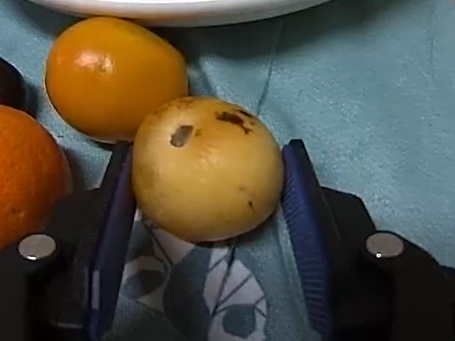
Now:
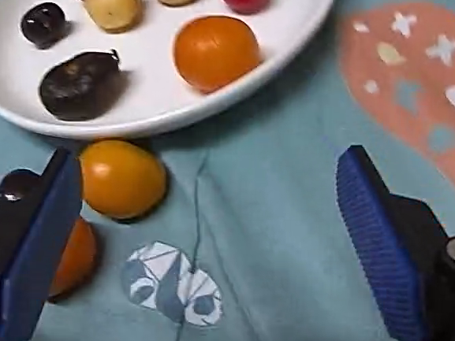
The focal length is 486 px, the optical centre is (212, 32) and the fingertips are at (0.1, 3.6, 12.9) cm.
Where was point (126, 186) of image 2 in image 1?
[129, 92]
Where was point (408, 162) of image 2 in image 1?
out of view
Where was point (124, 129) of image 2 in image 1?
[144, 8]
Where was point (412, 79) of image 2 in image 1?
out of view
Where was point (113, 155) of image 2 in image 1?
[116, 43]
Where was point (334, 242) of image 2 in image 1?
[442, 224]
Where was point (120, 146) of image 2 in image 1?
[130, 31]
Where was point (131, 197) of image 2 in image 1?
[133, 108]
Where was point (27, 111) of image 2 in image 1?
out of view
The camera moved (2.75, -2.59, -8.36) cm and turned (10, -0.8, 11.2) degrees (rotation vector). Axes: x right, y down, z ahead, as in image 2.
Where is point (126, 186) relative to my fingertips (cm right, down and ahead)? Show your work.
In image 1: (129, 92)
Lens distortion: too large to triangulate
Depth by eye ≈ 20.7 cm
Right of the camera ≈ -3.9 cm
Down from the camera ≈ 6.9 cm
From the fingertips = (right, down, depth) − fingertips = (-3.9, 6.9, 20.7) − (0.1, 3.6, 12.9) = (-4.0, 3.3, 7.8) cm
Between the fingers? no
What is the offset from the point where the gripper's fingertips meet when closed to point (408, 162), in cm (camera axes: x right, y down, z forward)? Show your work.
In image 1: out of view, so can't triangulate
Depth by eye ≈ 20.3 cm
Right of the camera ≈ 8.9 cm
Down from the camera ≈ 5.9 cm
From the fingertips = (right, down, depth) − fingertips = (8.9, 5.9, 20.3) − (0.1, 3.6, 12.9) = (8.8, 2.3, 7.4) cm
Between the fingers? no
